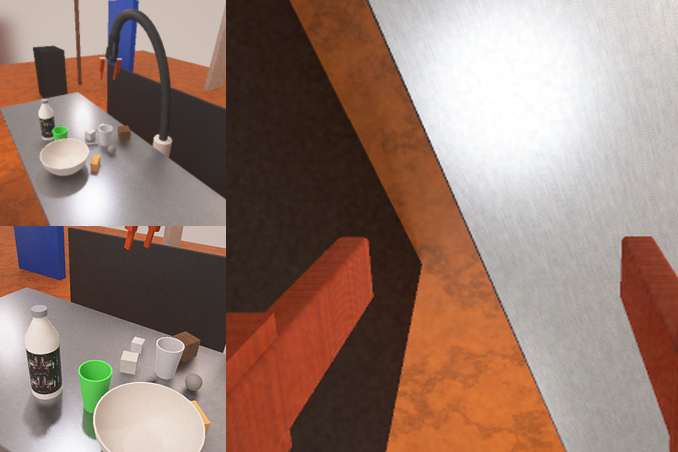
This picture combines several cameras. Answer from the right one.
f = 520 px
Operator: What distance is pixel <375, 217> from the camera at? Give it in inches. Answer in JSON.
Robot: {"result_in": 41.3}
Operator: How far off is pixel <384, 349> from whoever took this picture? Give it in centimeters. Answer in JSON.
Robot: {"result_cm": 92.1}
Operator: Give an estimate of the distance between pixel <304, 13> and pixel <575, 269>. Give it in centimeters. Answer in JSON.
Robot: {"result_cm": 77.7}
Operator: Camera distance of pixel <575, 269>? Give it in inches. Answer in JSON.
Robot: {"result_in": 17.8}
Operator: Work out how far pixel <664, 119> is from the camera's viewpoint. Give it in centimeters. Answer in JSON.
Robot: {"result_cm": 37.8}
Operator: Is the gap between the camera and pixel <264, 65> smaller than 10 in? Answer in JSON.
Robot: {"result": false}
